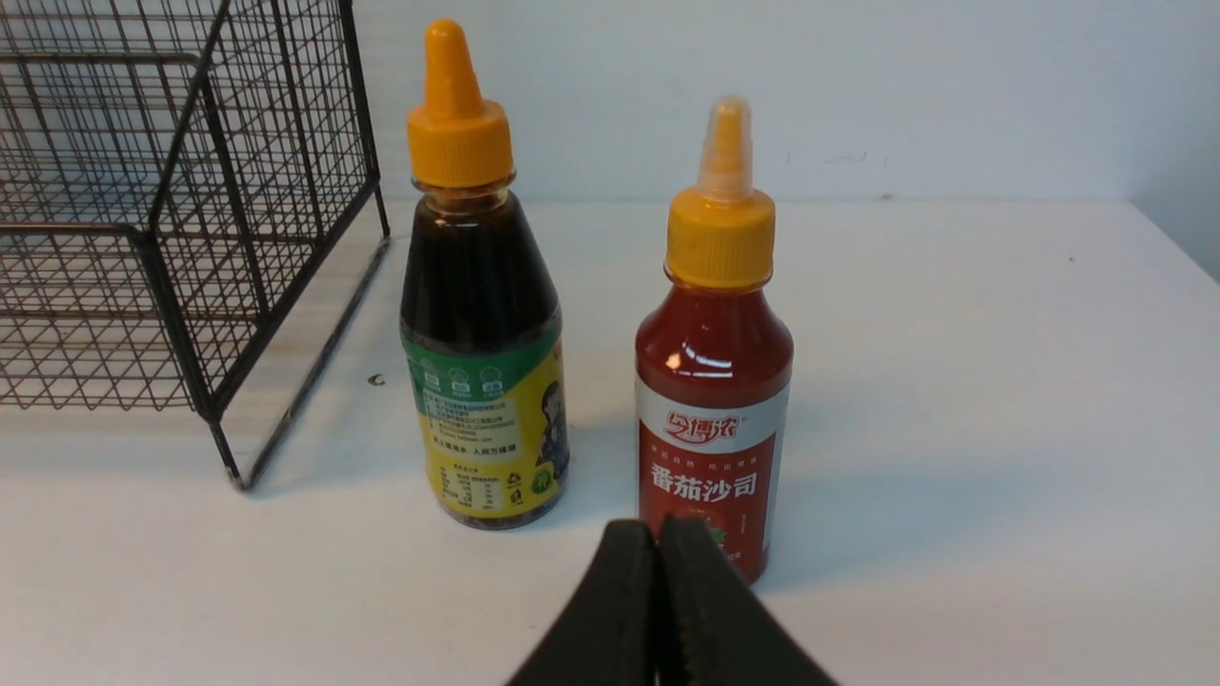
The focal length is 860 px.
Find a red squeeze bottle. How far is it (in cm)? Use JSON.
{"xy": [714, 380], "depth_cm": 25.5}
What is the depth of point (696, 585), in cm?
9.4
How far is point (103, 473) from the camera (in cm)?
37.2
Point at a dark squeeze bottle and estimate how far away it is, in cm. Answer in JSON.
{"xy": [480, 362], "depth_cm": 28.9}
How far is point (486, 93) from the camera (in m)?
0.564
